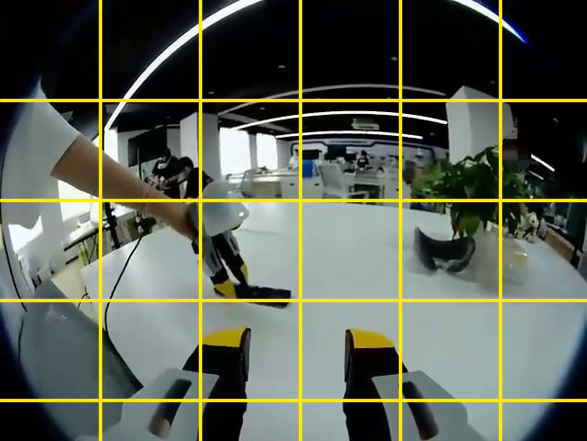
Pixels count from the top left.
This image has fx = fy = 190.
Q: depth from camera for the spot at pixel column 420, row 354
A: around 0.19 m
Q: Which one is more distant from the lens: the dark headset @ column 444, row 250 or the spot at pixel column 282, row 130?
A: the spot at pixel column 282, row 130
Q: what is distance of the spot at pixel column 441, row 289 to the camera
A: around 0.31 m
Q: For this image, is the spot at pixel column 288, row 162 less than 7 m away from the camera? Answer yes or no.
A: yes
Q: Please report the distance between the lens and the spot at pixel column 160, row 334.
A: around 0.23 m
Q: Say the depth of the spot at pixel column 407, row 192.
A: around 2.25 m
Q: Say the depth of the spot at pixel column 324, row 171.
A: around 2.24 m
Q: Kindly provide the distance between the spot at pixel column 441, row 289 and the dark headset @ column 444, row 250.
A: around 0.14 m
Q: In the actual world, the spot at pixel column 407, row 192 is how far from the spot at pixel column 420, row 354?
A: around 2.58 m
